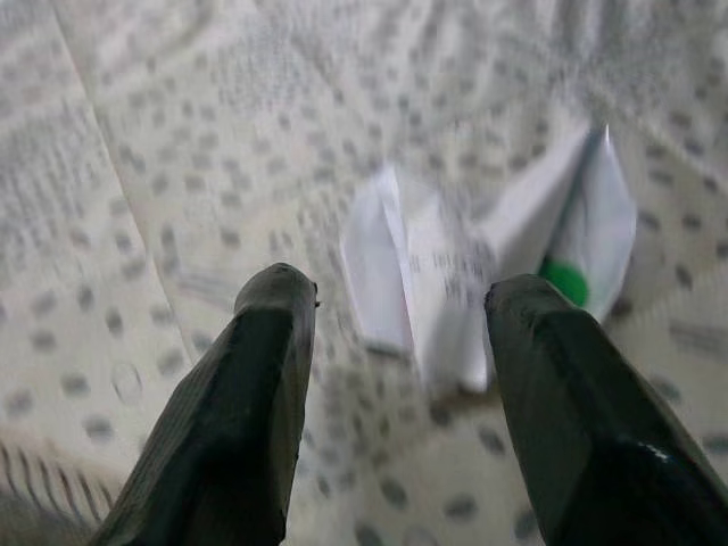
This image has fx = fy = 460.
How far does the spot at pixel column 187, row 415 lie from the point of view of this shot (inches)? It's 2.4 inches away.
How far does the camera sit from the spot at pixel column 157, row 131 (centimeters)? 21.4 centimeters.
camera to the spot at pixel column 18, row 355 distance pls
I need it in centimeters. Maybe 15.5 centimeters.
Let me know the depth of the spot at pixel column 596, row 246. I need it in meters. Depth: 0.152 meters.
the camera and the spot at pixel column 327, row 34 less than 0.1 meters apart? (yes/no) no
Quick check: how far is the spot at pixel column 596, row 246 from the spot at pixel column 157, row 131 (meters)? 0.192 meters
